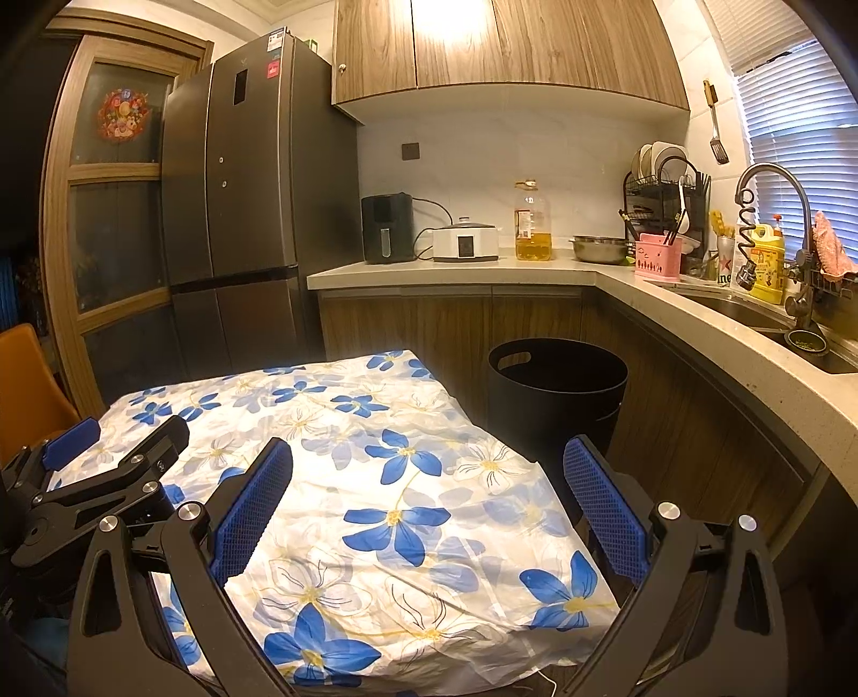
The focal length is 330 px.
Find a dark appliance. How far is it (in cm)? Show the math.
Position in the image: (389, 216)
Edges: (362, 229), (414, 226)
Size in the image = √((414 − 362)² + (229 − 226)²) = 52 px
True size ≈ 22.1 cm
Distance from the camera = focal length × true size ÷ size in the image = 330 × 22.1 ÷ 52 = 140.3 cm
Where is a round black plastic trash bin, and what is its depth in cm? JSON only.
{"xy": [564, 393], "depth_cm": 37.6}
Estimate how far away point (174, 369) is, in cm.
124.5
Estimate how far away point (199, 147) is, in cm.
87.6
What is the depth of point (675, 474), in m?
0.432
